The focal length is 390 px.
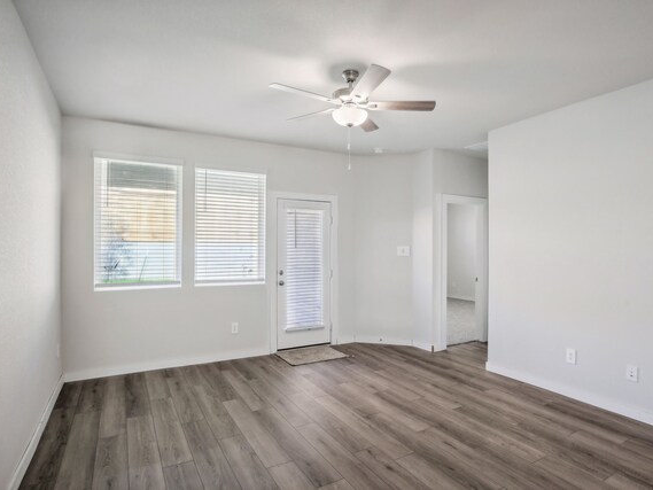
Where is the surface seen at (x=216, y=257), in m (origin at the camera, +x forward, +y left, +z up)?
(4.60, 1.29, -0.15)

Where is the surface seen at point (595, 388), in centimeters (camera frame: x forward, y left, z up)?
(325, -232, -124)

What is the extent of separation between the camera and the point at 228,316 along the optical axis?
463cm

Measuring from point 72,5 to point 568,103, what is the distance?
147 inches

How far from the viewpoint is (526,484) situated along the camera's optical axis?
218cm

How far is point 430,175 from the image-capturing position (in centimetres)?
497

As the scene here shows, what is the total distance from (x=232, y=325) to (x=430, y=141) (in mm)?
3240

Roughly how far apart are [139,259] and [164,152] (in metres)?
1.21

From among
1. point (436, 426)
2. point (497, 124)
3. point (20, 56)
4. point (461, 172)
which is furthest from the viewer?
point (461, 172)

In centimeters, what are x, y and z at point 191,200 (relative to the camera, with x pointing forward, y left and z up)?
(444, 152, 51)

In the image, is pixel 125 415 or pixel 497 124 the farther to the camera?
pixel 497 124

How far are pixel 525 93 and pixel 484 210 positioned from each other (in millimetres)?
2532

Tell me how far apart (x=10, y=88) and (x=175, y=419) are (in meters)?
2.45

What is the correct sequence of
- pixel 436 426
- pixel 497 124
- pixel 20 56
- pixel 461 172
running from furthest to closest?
1. pixel 461 172
2. pixel 497 124
3. pixel 436 426
4. pixel 20 56

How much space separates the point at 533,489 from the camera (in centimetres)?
213

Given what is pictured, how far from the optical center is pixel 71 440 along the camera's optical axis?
9.09ft

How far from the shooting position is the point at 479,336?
18.1 feet

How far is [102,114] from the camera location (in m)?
3.86

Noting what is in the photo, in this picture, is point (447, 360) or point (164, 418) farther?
point (447, 360)

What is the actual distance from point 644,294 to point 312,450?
278 cm

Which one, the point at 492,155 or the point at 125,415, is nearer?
the point at 125,415

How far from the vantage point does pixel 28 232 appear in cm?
258

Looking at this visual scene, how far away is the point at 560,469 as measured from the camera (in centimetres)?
233
